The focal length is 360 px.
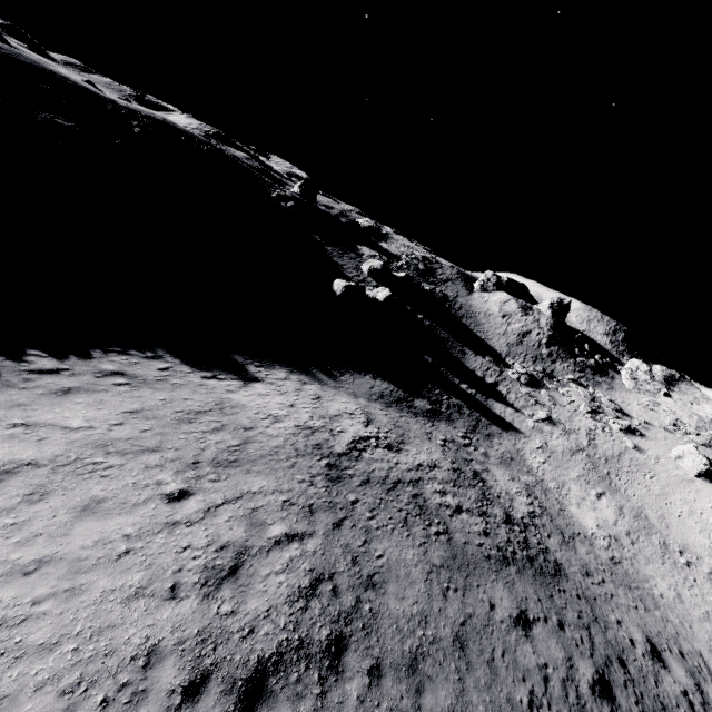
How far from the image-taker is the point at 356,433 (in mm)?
18453

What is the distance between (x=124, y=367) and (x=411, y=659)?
14.2 m

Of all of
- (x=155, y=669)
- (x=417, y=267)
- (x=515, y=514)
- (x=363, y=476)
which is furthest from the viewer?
(x=417, y=267)

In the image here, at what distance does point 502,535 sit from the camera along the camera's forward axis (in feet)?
55.0

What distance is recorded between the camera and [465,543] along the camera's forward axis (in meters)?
14.7

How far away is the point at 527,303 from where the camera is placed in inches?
1917

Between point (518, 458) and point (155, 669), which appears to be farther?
point (518, 458)

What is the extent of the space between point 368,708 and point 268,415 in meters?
10.6

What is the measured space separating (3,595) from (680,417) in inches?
1995

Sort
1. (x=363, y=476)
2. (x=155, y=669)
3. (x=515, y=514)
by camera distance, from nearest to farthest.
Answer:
(x=155, y=669) → (x=363, y=476) → (x=515, y=514)

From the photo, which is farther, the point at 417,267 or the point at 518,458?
the point at 417,267

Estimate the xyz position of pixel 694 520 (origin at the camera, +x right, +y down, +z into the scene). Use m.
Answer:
(25.20, 12.21, 26.48)

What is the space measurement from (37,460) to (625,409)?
1807 inches

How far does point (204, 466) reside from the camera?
11.7 meters

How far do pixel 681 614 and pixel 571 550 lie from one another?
21.1 feet

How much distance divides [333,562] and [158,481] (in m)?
5.70

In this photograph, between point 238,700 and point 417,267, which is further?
point 417,267

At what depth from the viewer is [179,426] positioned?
1291 centimetres

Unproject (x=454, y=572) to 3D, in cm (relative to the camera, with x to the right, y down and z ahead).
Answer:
(355, 780, 1284)

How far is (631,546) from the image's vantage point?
22891mm

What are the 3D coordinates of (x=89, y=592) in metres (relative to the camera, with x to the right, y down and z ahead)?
(-5.53, 4.90, 7.38)

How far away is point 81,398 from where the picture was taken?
476 inches

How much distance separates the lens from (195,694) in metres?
6.74
